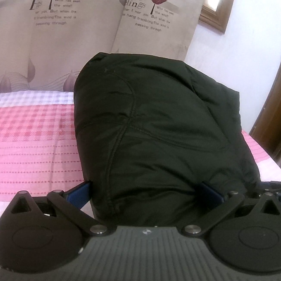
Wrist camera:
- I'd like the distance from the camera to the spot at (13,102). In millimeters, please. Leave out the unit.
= 360
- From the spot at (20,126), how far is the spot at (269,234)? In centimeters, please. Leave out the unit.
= 42.2
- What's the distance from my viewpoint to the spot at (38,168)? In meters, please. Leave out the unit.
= 0.229
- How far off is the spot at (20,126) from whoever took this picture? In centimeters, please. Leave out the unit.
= 29.3
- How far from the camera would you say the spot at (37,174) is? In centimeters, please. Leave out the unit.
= 22.0
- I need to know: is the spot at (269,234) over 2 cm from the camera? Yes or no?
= Yes
